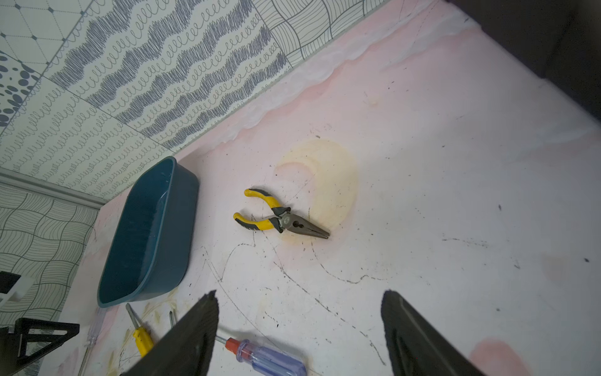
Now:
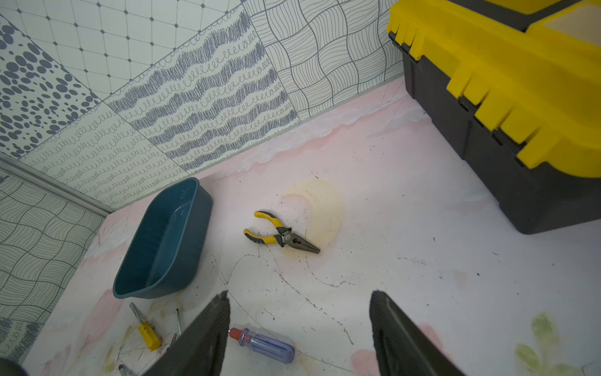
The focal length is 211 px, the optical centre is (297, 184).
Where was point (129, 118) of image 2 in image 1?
[82, 94]
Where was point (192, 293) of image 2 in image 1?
[186, 293]
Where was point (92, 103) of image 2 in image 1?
[31, 80]
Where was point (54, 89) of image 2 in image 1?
out of view
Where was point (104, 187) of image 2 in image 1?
[88, 178]
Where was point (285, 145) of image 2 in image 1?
[275, 100]
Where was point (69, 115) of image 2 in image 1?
[11, 99]
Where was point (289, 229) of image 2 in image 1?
[288, 209]
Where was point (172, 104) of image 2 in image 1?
[127, 67]
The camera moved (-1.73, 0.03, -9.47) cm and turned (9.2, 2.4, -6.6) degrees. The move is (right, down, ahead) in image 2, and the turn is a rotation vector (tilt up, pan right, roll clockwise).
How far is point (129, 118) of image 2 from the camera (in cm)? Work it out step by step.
Same point in image 1: (82, 94)
Lens distortion: small, but non-square pixels can throw off triangulation
Estimated depth ≈ 55.4 cm
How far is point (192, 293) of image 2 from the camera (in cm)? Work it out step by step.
Same point in image 1: (186, 293)
Lens distortion: small, but non-square pixels can throw off triangulation
Estimated depth ≈ 40.0 cm
